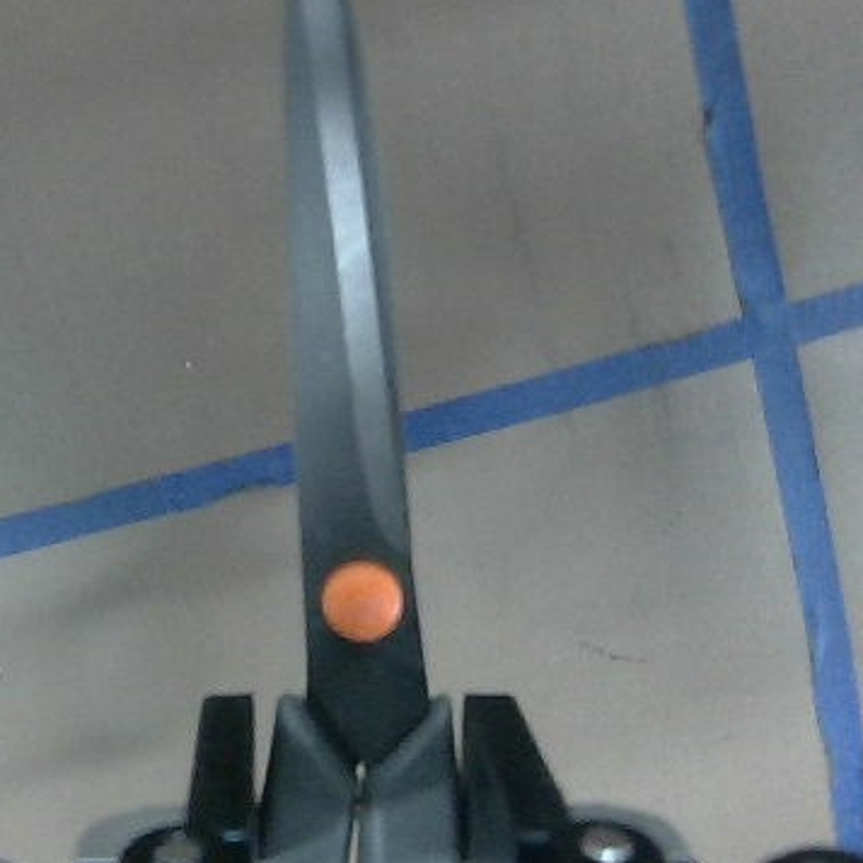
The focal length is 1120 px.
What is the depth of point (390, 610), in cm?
14.1
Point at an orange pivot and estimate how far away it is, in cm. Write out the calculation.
Pixel: (363, 591)
Edges: (322, 603), (404, 603)
Span in pixels = 404 - 322 = 82 px
Real span ≈ 1.0 cm
Depth = focal length · real span / span in pixels = 1120 · 1.0 / 82 = 13.7 cm
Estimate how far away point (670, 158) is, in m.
0.25
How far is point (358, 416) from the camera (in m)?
0.14
